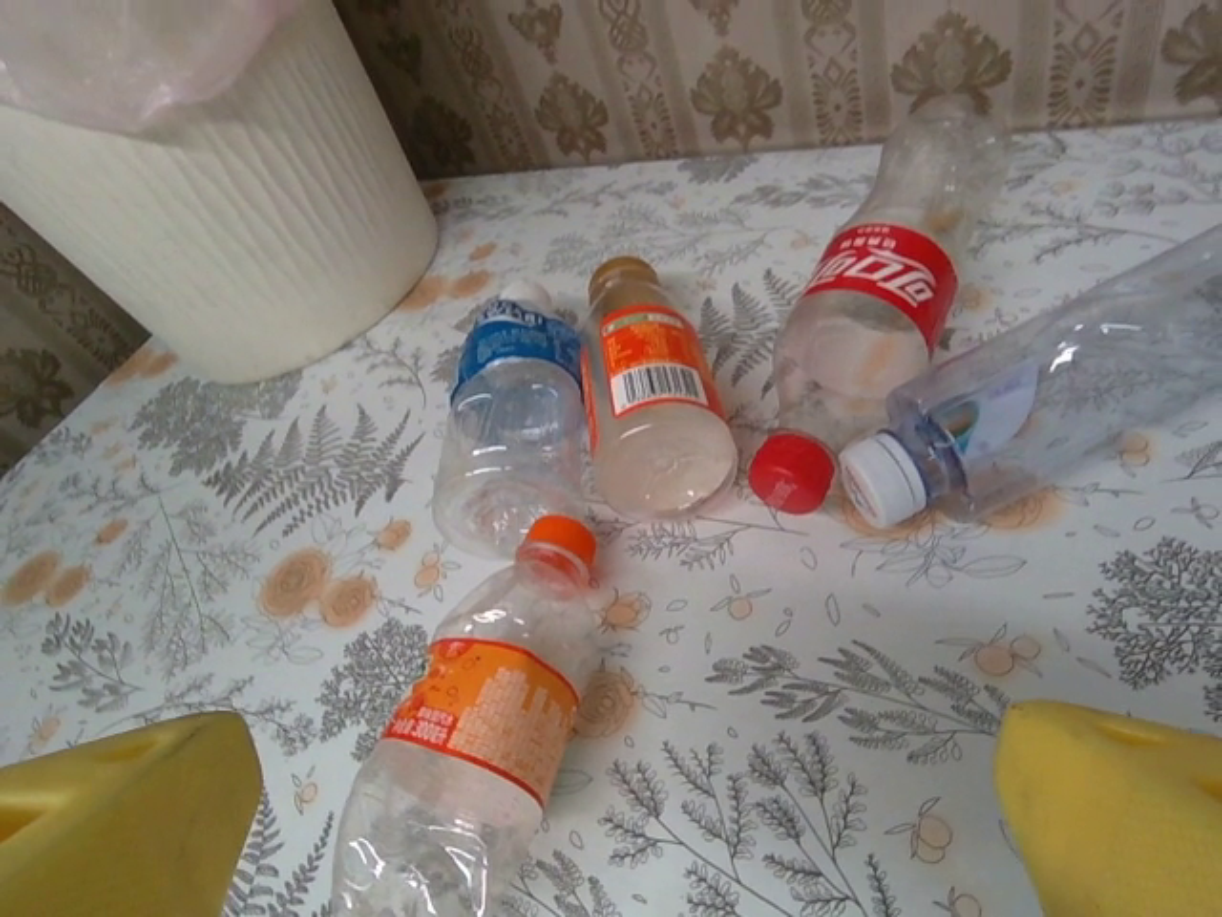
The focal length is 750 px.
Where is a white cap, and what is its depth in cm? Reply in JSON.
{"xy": [884, 486], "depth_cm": 26.0}
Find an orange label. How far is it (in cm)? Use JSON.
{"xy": [489, 705], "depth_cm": 23.9}
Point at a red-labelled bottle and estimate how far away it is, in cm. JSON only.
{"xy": [863, 329], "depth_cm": 29.2}
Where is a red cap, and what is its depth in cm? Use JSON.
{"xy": [791, 472], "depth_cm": 27.1}
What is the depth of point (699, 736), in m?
0.262
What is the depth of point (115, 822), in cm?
6.9
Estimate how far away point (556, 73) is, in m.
0.573
